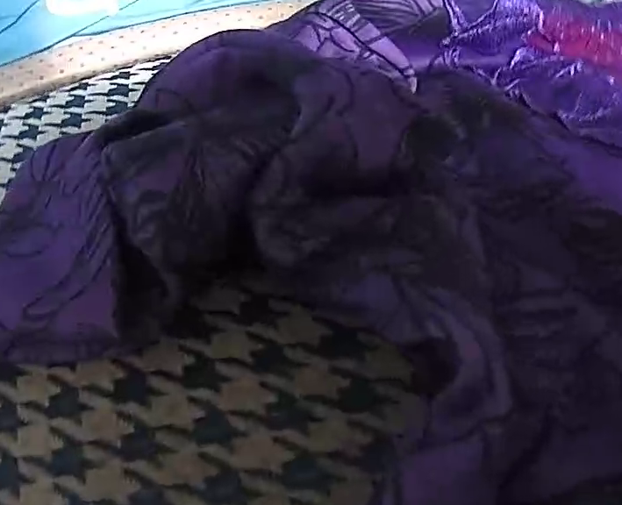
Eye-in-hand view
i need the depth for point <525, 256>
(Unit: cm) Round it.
About 24 cm.
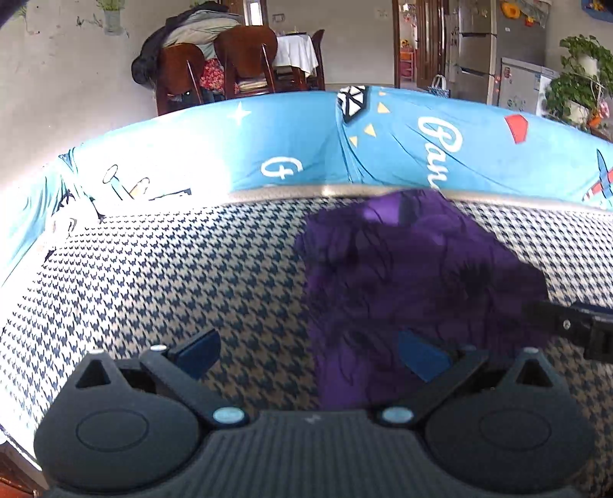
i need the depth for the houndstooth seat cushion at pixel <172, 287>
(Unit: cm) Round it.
About 36 cm.
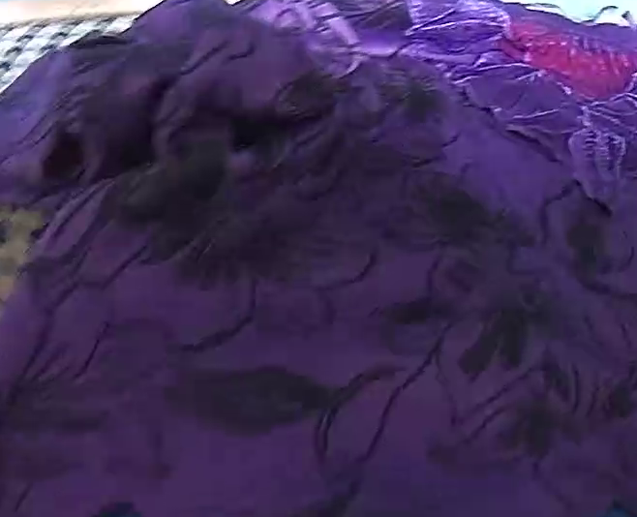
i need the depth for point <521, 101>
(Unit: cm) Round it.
About 38 cm.
